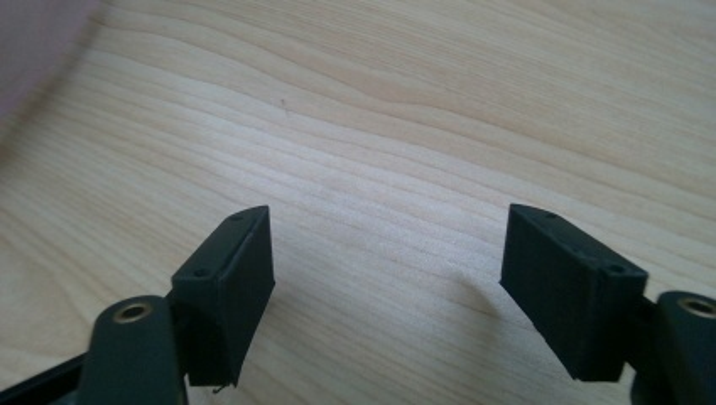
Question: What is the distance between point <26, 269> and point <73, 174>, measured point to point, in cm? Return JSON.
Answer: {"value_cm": 3.4}

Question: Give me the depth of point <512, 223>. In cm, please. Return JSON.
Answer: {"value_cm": 9.1}

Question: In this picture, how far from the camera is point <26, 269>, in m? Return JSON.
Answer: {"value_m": 0.108}

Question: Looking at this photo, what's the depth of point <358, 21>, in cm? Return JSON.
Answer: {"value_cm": 17.8}

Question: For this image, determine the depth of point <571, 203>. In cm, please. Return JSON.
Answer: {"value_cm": 13.1}

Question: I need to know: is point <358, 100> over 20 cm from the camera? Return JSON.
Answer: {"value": false}

